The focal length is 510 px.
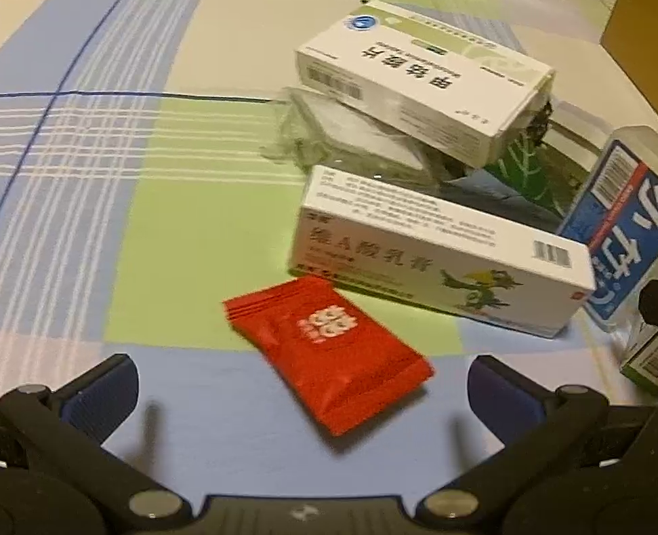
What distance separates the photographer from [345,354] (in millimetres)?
173

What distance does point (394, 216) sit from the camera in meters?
0.194

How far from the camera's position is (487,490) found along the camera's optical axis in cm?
6.6

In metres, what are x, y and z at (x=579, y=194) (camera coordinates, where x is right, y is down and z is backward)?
(0.119, -0.033, -0.216)

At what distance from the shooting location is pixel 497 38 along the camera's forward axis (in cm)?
41.0

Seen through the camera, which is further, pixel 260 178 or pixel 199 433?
pixel 260 178

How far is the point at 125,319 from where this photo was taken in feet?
0.636

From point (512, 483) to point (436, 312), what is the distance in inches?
6.03

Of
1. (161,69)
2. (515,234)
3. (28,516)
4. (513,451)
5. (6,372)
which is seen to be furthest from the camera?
(161,69)

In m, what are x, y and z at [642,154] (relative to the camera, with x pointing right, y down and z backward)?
(0.133, -0.045, -0.181)

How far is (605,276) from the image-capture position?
0.212m

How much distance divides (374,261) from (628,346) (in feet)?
0.431

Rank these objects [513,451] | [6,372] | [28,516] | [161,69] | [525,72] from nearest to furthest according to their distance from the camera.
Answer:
1. [28,516]
2. [513,451]
3. [6,372]
4. [525,72]
5. [161,69]

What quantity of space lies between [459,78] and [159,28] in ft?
0.786

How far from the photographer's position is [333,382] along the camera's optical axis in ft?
0.542

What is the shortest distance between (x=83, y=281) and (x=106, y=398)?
10.5 cm

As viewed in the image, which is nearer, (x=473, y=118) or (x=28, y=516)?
(x=28, y=516)

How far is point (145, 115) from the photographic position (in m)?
0.275

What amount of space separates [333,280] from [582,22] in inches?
19.67

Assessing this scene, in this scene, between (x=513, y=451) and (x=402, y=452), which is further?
(x=402, y=452)

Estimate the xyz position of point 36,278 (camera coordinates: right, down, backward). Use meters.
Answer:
(-0.129, 0.006, -0.197)

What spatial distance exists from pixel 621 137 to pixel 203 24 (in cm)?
30.5

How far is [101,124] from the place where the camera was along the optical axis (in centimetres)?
26.5
